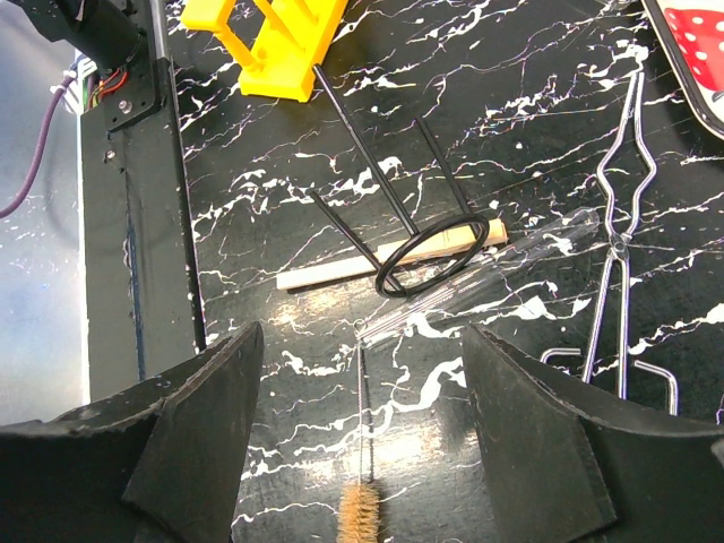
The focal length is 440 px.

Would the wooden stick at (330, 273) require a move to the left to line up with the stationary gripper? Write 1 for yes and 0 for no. 0
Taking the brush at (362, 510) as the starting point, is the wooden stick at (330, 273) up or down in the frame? up
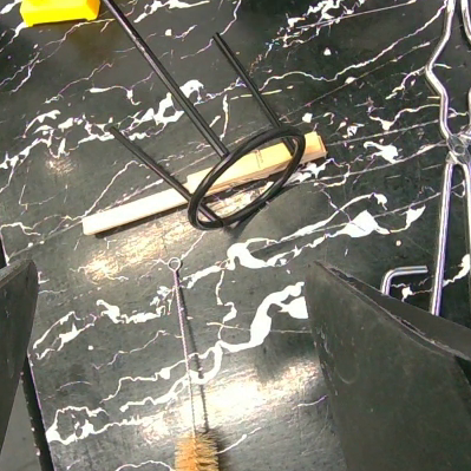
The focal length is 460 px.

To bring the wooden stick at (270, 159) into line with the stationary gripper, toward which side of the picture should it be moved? left
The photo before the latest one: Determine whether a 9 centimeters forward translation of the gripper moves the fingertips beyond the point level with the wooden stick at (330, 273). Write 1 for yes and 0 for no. 0
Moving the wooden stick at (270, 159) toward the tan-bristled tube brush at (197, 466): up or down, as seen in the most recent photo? down
